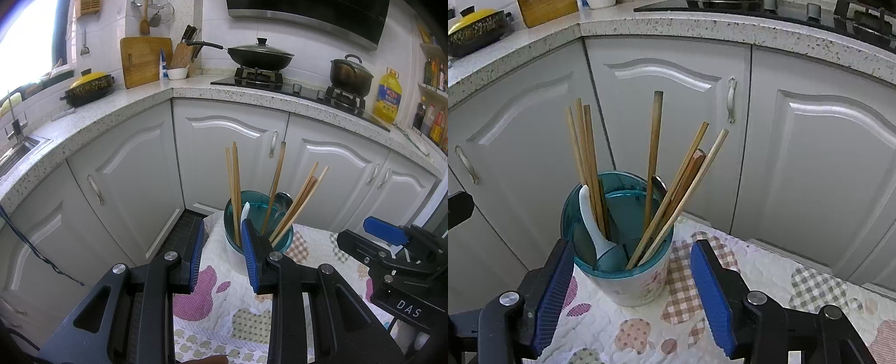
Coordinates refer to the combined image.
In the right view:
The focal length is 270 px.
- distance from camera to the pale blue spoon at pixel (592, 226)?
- 283 millimeters
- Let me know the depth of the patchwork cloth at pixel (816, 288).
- 325 millimeters
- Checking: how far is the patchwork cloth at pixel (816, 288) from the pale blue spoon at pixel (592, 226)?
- 317 millimeters
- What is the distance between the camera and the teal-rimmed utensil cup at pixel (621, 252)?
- 297 millimeters
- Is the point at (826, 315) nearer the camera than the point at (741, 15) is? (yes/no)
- Yes
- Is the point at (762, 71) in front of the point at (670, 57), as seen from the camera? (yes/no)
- Yes
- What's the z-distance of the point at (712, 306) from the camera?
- 95 millimeters
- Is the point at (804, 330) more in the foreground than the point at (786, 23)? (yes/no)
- Yes
